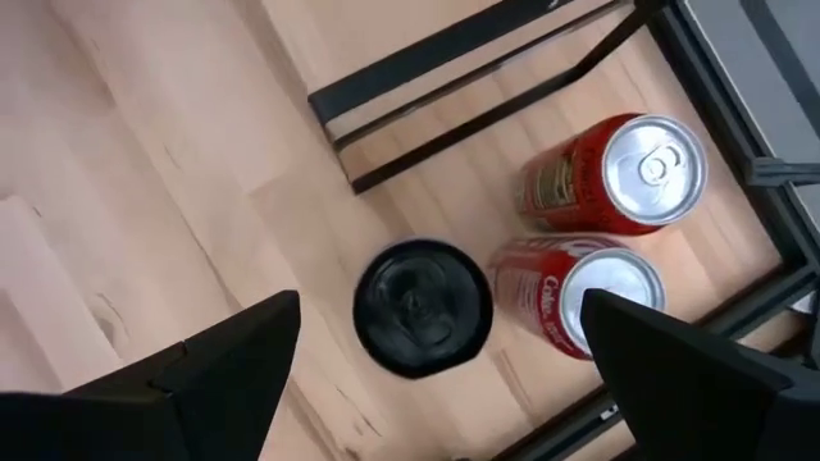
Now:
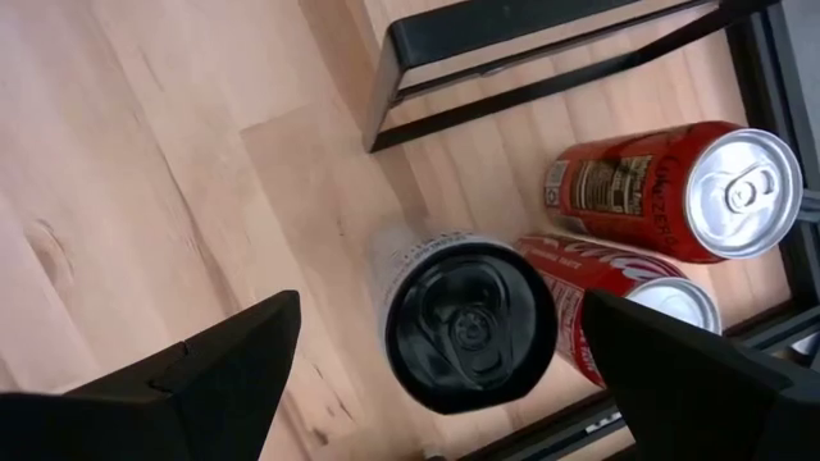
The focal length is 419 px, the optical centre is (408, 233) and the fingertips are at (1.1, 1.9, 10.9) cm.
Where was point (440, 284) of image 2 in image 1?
[392, 279]
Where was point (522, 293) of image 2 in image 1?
[461, 276]
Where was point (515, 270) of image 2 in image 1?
[453, 259]
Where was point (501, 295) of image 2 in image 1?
[443, 280]
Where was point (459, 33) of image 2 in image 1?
[353, 88]
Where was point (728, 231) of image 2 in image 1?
[650, 202]
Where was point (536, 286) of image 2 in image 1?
[471, 269]
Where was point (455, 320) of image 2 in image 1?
[408, 306]
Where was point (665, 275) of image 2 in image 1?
[603, 249]
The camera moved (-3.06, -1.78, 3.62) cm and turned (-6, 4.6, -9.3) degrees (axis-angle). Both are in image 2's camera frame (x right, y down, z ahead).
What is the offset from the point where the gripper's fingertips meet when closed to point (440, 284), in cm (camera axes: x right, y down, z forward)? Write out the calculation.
Same point in image 1: (392, 279)
Lens distortion: small
With the camera's turn undone = (392, 279) rotated by (6, -4.6, 9.3) degrees = (355, 229)
Shift in x = 355 - 440 = -85 px
Pixels from centre = 355 - 408 = -53 px
Depth = (focal length × move right - pixels from centre × move ahead) / shift = (419 × (-3.06) - (-53) × 3.62) / (-85) = (-1282.14 - (-191.86)) / (-85) = -1090.28 / (-85) = 12.8 cm
Right of the camera = (x - centre x) × depth / focal length = (440 - 408) × 12.8 / 419 = 1.0 cm
Down from the camera = (y - centre y) × depth / focal length = (284 - 233) × 12.8 / 419 = 1.6 cm
From the fingertips = (right, down, depth) - fingertips = (1.0, 1.6, 12.8) - (1.1, 1.9, 10.9) = (-0.1, -0.3, 1.9) cm
Is that point where the fingertips would close? no
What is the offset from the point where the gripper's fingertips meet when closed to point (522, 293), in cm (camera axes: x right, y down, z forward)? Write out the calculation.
Same point in image 1: (461, 276)
Lens distortion: small
With the camera's turn undone = (461, 276) rotated by (6, -4.6, 9.3) degrees = (423, 237)
Shift in x = 423 - 522 = -99 px
Pixels from centre = 423 - 408 = 15 px
Depth = (focal length × move right - pixels from centre × move ahead) / shift = (419 × (-3.06) - 15 × 3.62) / (-99) = (-1282.14 - 54.3) / (-99) = -1336.44 / (-99) = 13.5 cm
Right of the camera = (x - centre x) × depth / focal length = (522 - 408) × 13.5 / 419 = 3.7 cm
Down from the camera = (y - centre y) × depth / focal length = (293 - 233) × 13.5 / 419 = 1.9 cm
From the fingertips = (right, down, depth) - fingertips = (3.7, 1.9, 13.5) - (1.1, 1.9, 10.9) = (2.6, 0.0, 2.6) cm
Is that point where the fingertips would close? no
